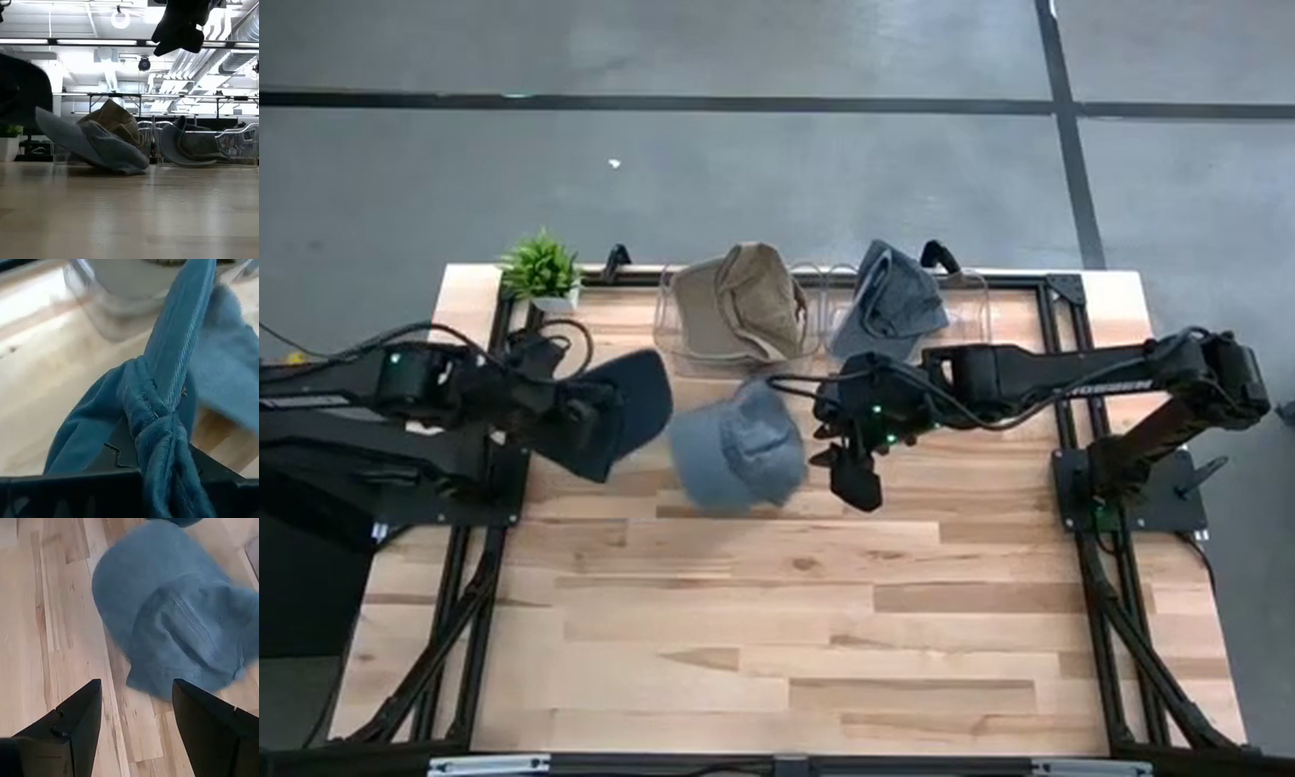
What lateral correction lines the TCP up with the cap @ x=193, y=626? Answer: It's 7.7 cm right.
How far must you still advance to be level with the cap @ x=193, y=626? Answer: 16.7 cm along the approach axis.
